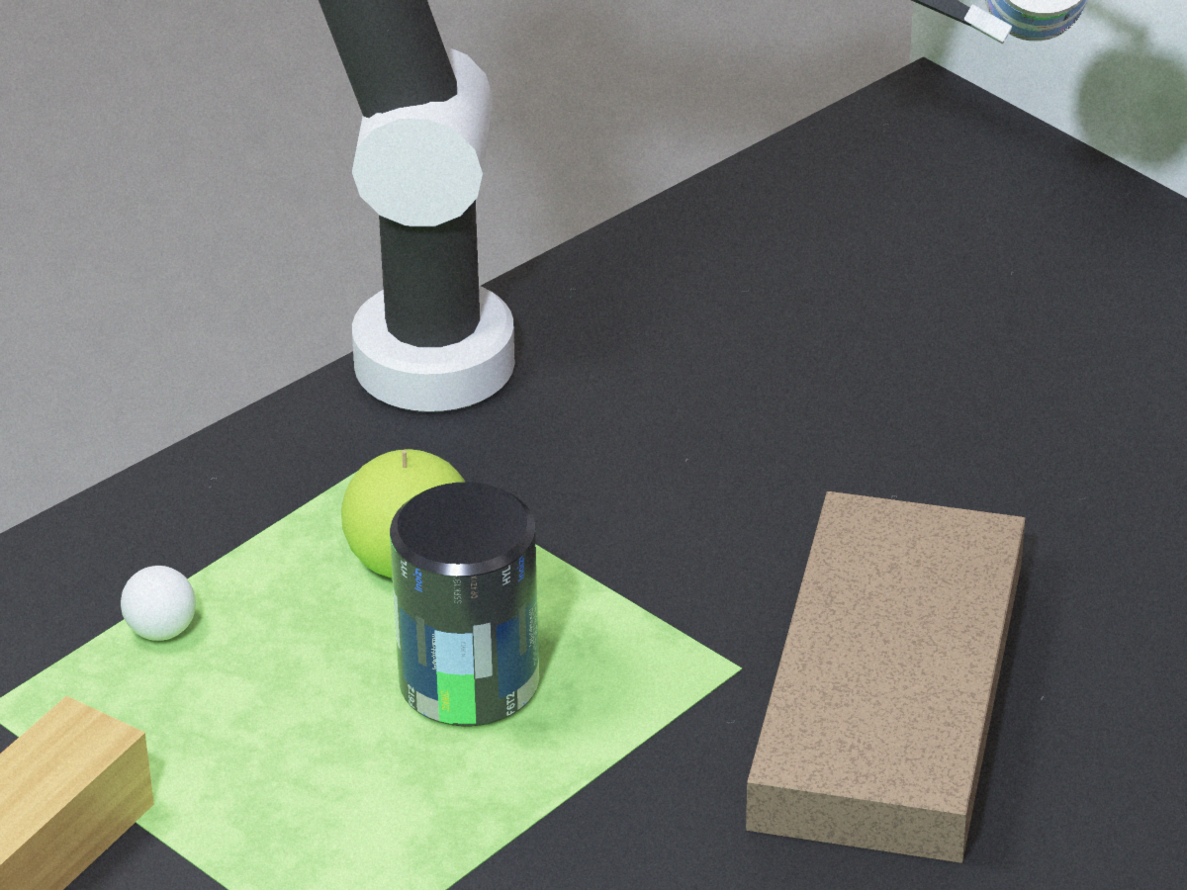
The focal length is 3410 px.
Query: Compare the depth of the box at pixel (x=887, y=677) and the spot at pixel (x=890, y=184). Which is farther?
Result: the spot at pixel (x=890, y=184)
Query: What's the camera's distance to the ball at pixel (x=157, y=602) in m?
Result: 1.80 m
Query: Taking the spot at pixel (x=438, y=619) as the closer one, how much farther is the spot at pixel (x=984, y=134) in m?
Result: 0.49 m
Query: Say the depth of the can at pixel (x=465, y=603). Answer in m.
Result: 1.71 m
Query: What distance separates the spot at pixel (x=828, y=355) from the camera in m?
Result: 2.02 m
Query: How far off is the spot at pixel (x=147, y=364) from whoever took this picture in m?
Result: 3.09 m
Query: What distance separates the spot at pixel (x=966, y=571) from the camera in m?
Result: 1.81 m
